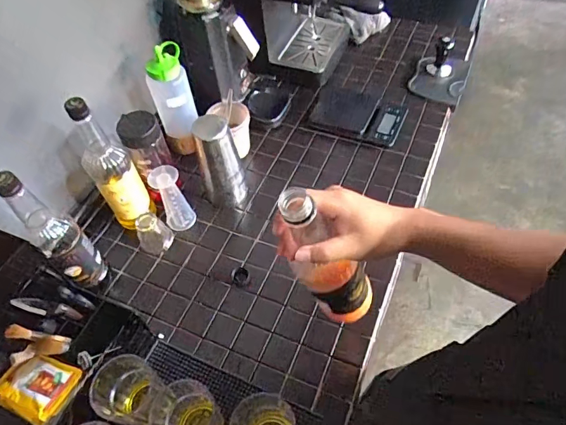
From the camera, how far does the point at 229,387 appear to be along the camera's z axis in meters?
0.632

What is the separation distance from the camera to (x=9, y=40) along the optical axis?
0.724 m

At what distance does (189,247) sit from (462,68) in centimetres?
80.1

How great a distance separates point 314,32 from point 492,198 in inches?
48.64

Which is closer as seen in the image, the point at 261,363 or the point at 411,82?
the point at 261,363

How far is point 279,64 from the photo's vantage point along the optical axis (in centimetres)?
104.9

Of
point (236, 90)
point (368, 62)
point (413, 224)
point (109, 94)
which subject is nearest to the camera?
point (413, 224)

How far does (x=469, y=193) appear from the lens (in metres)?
1.893

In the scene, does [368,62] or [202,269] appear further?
[368,62]

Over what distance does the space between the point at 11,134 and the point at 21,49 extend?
16.4cm

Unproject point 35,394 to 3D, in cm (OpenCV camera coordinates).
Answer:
(-32.5, 23.9, 55.8)

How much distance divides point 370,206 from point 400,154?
52.4cm

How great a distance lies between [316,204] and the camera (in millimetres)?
398

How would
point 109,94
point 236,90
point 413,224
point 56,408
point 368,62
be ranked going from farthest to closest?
point 368,62, point 236,90, point 109,94, point 56,408, point 413,224

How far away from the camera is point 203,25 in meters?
0.828

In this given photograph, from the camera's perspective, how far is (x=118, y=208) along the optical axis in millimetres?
785

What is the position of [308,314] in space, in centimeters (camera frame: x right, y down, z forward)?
(4.2, 16.9, 70.1)

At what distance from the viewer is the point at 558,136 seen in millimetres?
2174

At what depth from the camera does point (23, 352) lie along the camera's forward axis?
55.7cm

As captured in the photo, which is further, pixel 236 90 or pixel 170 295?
pixel 236 90

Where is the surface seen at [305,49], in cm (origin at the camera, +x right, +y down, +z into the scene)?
(5.5, -40.0, 104.8)

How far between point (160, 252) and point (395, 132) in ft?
1.829

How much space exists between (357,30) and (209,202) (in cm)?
65.5
